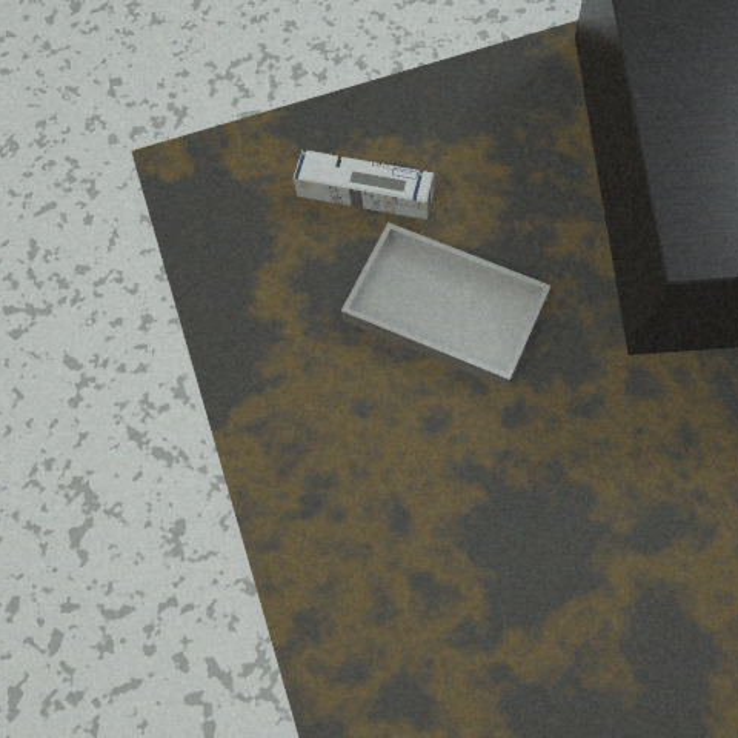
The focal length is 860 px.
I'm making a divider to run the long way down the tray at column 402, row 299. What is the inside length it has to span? approx. 7 cm
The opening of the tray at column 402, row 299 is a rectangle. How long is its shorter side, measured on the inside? approx. 4 cm
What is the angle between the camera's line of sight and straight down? approx. 22°
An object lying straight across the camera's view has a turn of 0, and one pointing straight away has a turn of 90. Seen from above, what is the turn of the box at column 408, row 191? approx. 13°
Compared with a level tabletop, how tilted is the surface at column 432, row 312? approx. 0°
